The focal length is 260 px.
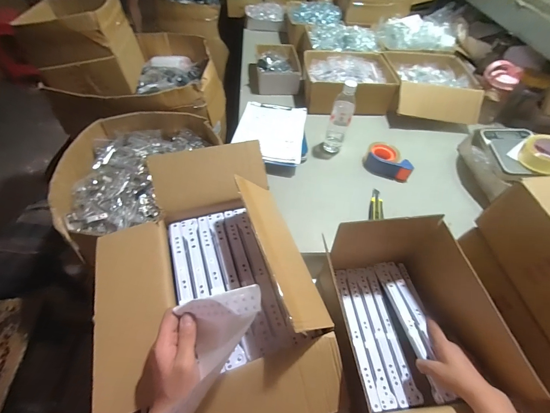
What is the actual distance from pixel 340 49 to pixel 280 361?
3.805 ft

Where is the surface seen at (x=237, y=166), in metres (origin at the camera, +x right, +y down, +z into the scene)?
(-0.084, -0.089, 0.588)

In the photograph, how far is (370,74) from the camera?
1.031 m

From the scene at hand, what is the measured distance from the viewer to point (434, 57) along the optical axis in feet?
3.754

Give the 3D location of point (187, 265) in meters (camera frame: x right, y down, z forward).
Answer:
(-0.169, 0.115, 0.512)

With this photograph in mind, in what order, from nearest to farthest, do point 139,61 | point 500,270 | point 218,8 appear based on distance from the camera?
point 500,270 < point 139,61 < point 218,8

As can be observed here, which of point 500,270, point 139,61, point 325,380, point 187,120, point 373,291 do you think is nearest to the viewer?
point 325,380

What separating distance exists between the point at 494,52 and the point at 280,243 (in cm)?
116.8

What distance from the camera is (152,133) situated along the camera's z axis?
0.867 meters

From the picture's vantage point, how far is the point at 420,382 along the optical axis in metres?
0.556

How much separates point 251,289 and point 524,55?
1340 millimetres

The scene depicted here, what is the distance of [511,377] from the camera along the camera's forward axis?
439 millimetres

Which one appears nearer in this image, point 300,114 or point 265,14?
point 300,114

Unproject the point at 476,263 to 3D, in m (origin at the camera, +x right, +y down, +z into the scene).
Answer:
(0.392, 0.111, 0.516)

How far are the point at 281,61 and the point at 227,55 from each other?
2.681 ft

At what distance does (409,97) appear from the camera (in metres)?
0.957

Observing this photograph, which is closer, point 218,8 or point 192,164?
point 192,164

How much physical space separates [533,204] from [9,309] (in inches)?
52.79

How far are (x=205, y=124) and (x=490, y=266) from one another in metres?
0.814

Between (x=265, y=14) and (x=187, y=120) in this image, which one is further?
(x=265, y=14)

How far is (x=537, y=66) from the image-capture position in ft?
3.265

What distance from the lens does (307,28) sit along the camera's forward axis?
1.236 metres

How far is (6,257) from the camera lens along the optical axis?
2.916 feet
